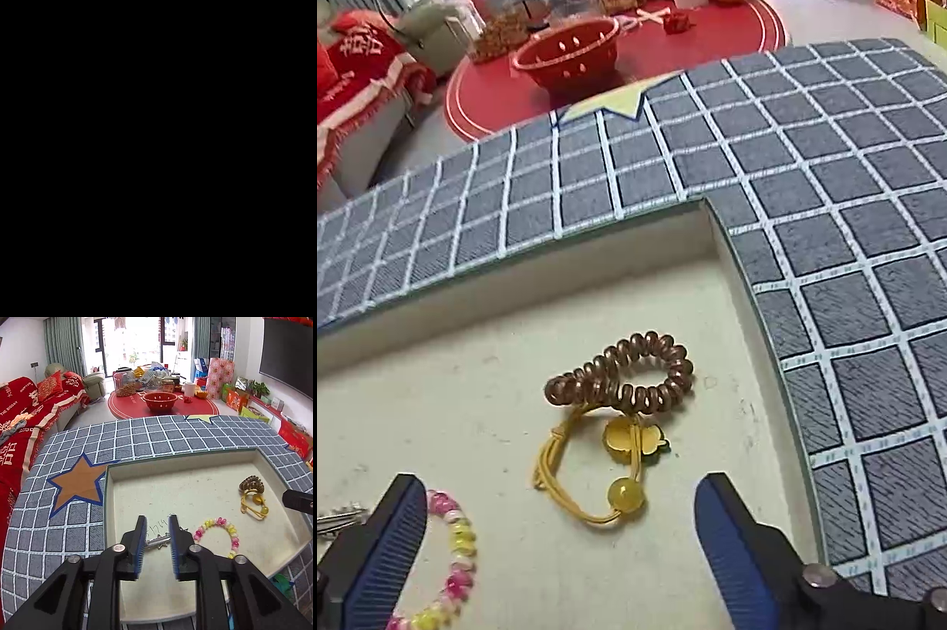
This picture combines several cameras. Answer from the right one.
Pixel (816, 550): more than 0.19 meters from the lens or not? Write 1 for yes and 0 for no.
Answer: 0
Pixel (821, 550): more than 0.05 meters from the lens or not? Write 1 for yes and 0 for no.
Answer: 1
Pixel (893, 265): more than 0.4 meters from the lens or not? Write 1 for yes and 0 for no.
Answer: 0
